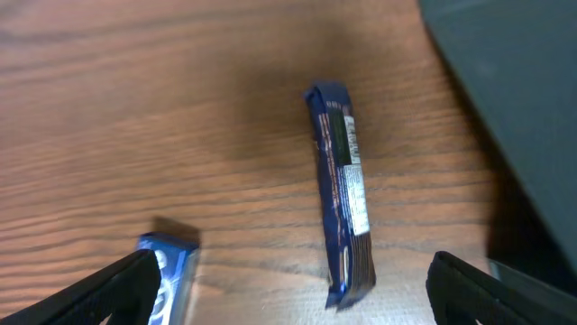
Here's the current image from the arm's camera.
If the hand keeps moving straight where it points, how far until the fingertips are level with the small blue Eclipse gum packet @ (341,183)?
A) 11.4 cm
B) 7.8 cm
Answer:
B)
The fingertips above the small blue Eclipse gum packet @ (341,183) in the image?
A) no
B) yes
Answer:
A)
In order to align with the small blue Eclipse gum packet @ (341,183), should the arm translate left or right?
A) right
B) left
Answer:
A)
